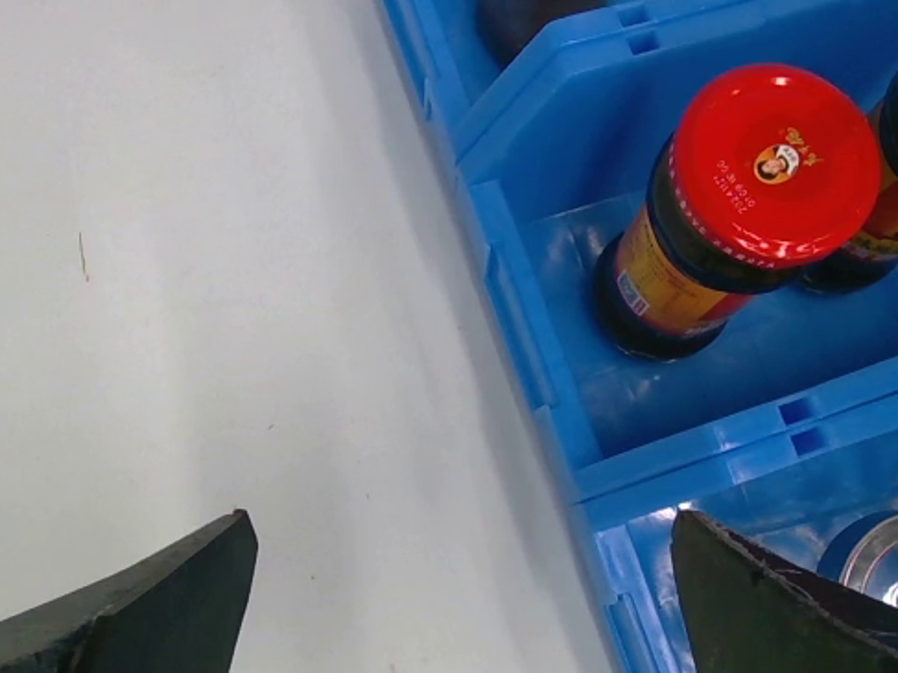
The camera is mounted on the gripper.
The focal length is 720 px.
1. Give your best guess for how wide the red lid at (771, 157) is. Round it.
~7 centimeters.
